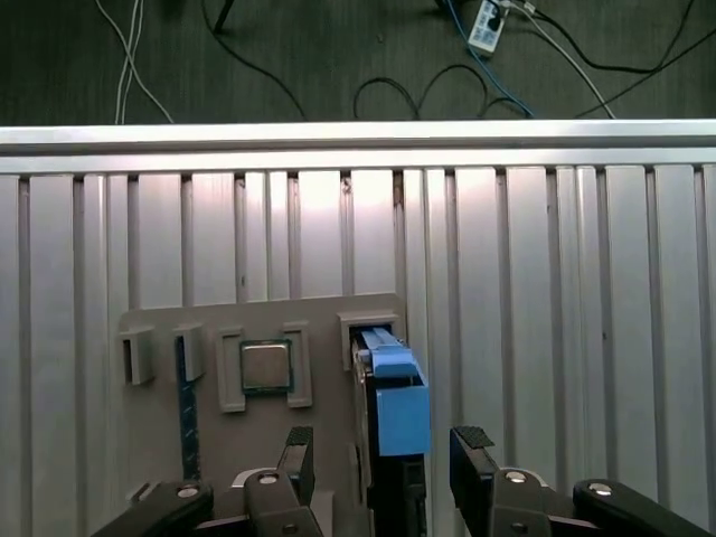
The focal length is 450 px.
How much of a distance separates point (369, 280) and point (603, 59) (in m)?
1.28

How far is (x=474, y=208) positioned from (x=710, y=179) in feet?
0.63

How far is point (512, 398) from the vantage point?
339 millimetres

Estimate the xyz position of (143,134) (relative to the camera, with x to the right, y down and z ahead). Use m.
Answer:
(-0.160, -0.105, 0.333)

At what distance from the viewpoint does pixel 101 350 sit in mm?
327

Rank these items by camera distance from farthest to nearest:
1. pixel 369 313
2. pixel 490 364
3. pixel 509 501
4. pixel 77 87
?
pixel 77 87 → pixel 490 364 → pixel 369 313 → pixel 509 501

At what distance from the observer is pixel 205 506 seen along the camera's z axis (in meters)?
0.10

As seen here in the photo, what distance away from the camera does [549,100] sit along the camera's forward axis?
3.999ft

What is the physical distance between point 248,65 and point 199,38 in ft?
0.50

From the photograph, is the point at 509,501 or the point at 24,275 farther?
the point at 24,275

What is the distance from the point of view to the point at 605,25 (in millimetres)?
1234

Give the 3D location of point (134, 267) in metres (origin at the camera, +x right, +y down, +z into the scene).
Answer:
(-0.166, -0.004, 0.333)

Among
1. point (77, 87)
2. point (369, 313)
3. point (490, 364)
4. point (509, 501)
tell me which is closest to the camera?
point (509, 501)

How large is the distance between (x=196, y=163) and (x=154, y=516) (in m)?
0.29

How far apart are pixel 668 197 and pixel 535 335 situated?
6.07 inches

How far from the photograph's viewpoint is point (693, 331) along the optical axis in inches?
13.59

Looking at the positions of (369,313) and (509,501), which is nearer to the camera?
(509,501)

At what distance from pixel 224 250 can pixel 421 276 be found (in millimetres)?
150

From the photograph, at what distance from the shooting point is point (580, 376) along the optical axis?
1.118ft

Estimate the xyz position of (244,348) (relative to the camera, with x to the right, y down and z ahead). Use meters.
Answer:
(-0.078, 0.052, 0.311)

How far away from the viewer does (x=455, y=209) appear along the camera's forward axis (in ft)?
1.12

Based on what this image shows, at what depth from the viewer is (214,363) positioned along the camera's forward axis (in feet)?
1.05

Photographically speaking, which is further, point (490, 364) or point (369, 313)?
point (490, 364)
